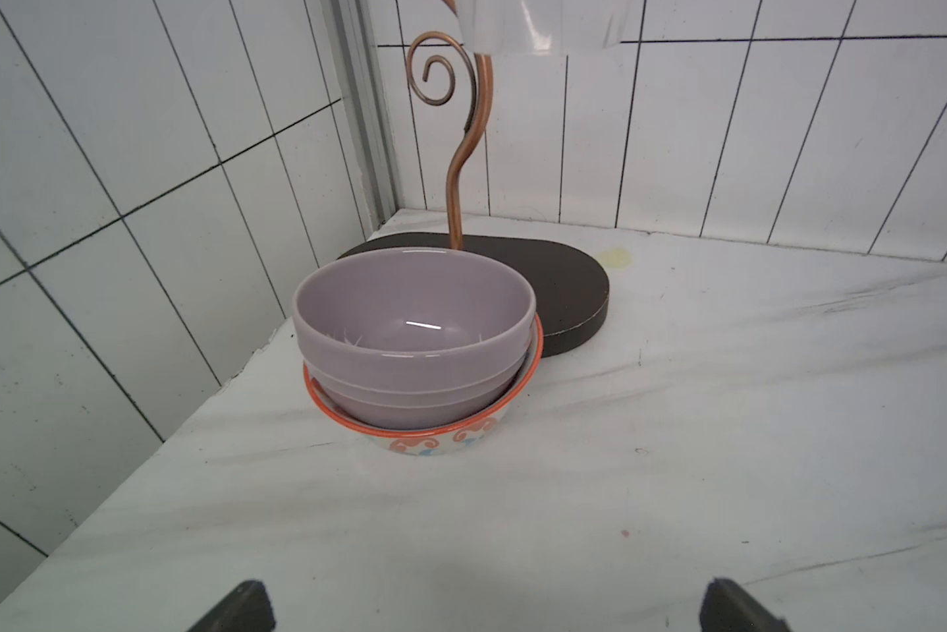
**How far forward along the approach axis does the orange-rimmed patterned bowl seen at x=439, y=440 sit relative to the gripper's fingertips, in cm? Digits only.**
9.4

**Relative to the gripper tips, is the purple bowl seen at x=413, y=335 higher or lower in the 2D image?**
higher

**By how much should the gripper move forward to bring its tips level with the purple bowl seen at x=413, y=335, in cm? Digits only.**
17.1

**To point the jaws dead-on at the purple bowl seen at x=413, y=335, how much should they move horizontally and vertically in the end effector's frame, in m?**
left by 0.036, down by 0.022

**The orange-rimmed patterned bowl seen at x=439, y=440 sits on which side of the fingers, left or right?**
left

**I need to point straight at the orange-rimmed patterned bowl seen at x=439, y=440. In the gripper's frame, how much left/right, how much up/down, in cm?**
left by 1.6, down by 3.3

